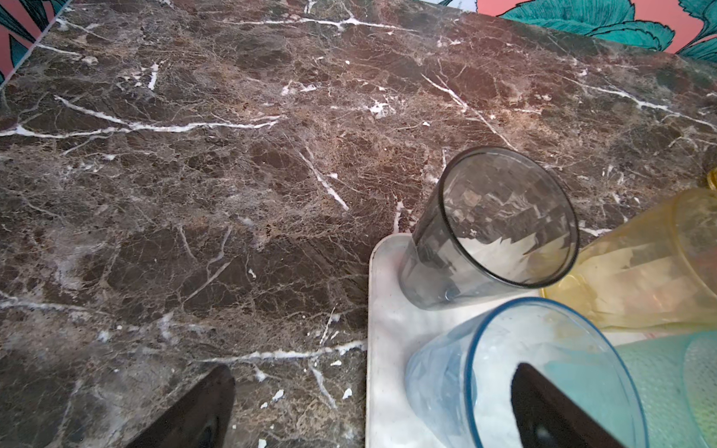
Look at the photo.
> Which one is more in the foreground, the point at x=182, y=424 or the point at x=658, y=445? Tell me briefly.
The point at x=182, y=424, I think.
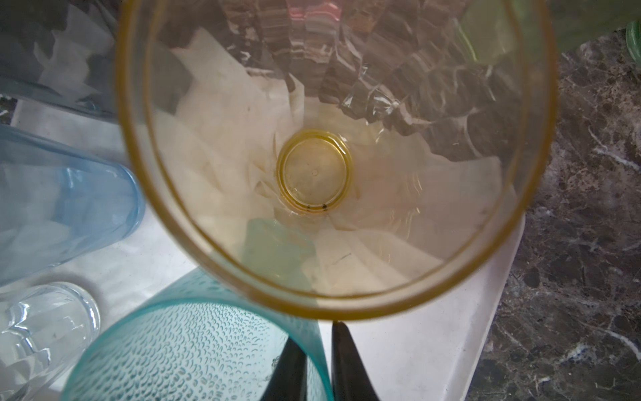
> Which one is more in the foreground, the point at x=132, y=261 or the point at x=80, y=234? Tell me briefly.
The point at x=80, y=234, I think.
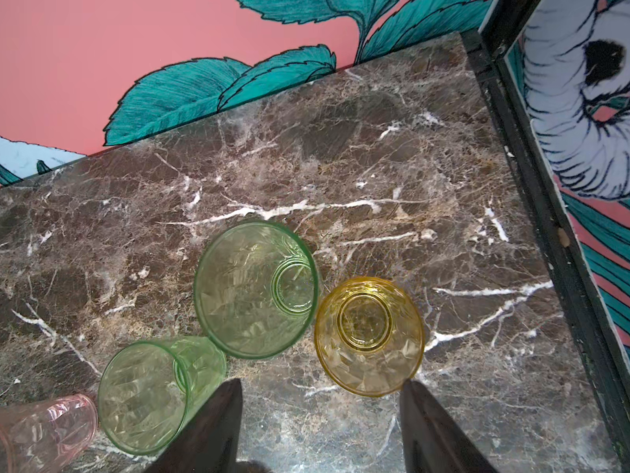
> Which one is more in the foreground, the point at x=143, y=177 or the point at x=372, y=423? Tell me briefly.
The point at x=372, y=423, I think.
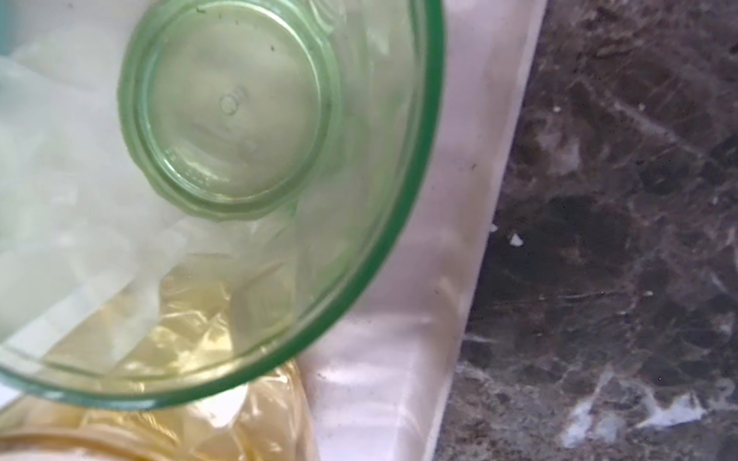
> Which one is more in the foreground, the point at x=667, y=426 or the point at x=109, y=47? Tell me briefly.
The point at x=109, y=47, I think.
